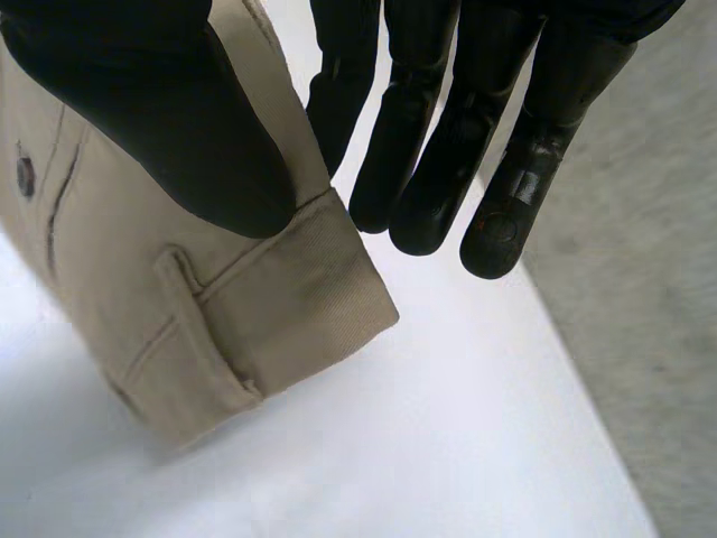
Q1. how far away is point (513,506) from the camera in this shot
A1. 42.7 centimetres.

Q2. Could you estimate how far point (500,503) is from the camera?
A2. 41.6 centimetres.

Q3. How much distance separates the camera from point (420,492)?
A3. 35.6 centimetres.

